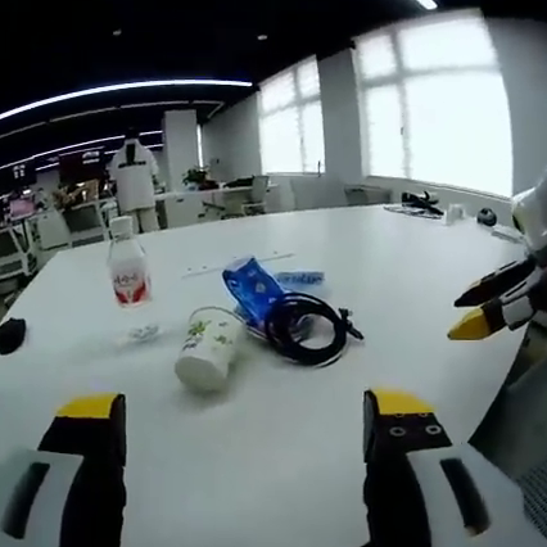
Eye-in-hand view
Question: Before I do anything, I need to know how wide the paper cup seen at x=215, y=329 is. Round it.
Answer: 5 cm

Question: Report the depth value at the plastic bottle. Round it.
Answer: 32 cm

